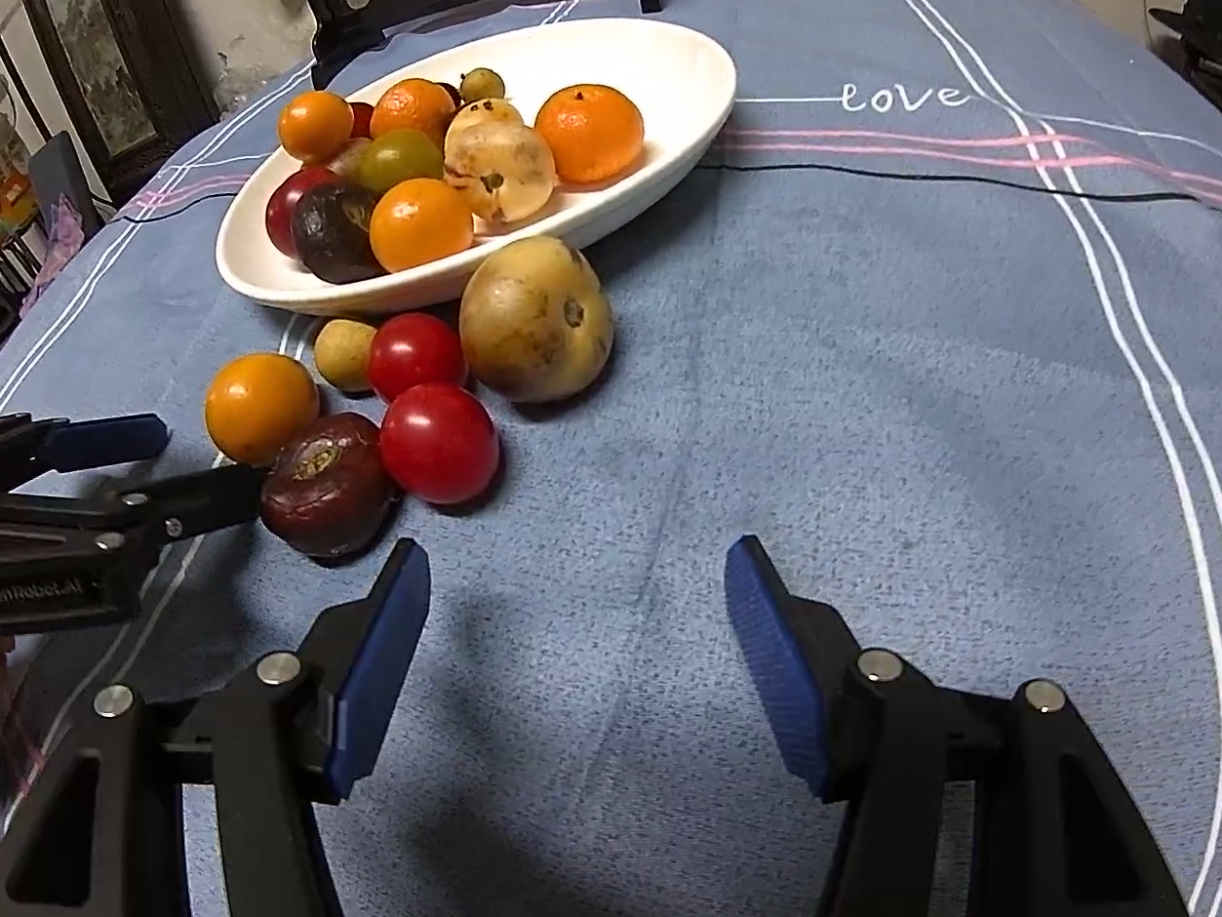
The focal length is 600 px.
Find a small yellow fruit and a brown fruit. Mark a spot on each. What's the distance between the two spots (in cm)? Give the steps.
Small yellow fruit: at (342, 351), depth ~ 18.2 cm
Brown fruit: at (535, 319), depth ~ 14.7 cm
Gap across the image ~ 6.6 cm
Depth gap = 18.2 - 14.7 = 3.5 cm
Straight-line distance = sqrt(gap across the image**2 + depth gap**2) = sqrt(6.6**2 + 3.5**2) = 7.5 cm
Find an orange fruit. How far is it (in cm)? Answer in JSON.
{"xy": [262, 407], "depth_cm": 16.2}
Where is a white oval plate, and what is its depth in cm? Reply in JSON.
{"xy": [687, 83], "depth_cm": 25.3}
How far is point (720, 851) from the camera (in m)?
0.09
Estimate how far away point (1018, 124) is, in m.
0.20
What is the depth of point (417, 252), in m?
0.19
